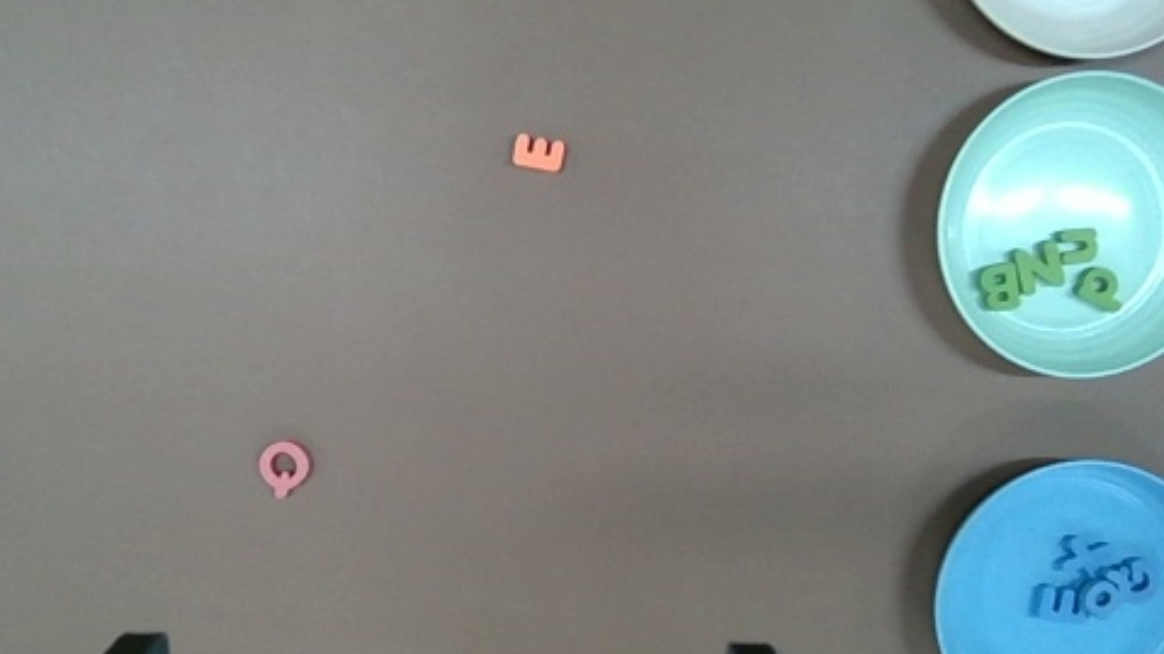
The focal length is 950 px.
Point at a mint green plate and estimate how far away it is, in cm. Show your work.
Position in the image: (1102, 151)
Edge pixels: (1088, 71), (1088, 375)
Size in the image = 375 - 71 = 304 px
Real size ≈ 19.8 cm
Distance from the camera = focal length · real size / size in the image = 950 · 19.8 / 304 = 61.9 cm
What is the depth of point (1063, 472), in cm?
63.0
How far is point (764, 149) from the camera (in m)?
0.62
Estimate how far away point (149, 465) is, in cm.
63.7
